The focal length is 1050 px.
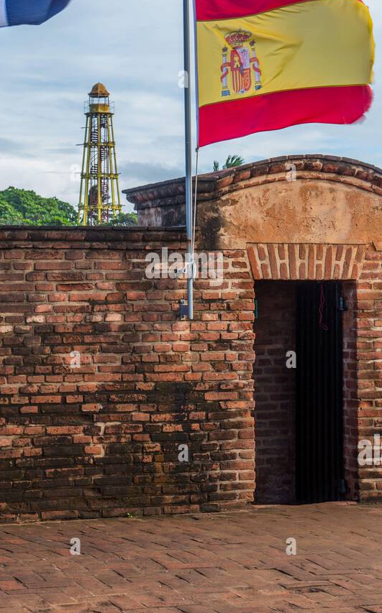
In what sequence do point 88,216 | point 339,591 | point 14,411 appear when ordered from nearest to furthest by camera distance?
point 339,591 < point 14,411 < point 88,216

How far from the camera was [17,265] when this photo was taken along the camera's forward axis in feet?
30.0

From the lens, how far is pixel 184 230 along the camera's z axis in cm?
957

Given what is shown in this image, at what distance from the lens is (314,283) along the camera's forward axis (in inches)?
433

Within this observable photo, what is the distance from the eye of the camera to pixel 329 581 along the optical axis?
7256 millimetres

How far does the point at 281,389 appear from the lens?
11.1 m

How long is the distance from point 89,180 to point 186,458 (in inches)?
1892

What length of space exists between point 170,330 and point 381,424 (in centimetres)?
233

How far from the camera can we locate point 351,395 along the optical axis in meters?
10.3

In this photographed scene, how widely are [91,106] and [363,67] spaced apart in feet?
161

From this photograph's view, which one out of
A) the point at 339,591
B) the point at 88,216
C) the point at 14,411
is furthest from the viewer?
the point at 88,216

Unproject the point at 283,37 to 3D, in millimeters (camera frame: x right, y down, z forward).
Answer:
(846, -2452, 9538)

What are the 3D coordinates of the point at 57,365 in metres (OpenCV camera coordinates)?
(-1.18, 0.52, 9.22)

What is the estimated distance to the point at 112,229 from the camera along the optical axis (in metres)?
9.30

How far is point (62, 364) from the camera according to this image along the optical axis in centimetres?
923

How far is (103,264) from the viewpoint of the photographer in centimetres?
937

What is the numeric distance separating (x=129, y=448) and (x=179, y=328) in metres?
1.18

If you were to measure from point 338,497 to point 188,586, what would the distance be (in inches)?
148

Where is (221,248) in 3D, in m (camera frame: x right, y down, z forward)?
(0.28, -0.54, 9.73)

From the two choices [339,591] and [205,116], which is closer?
[339,591]

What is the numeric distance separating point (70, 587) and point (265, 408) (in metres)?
4.42

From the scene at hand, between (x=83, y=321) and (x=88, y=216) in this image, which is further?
(x=88, y=216)

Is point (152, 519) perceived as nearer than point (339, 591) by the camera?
No
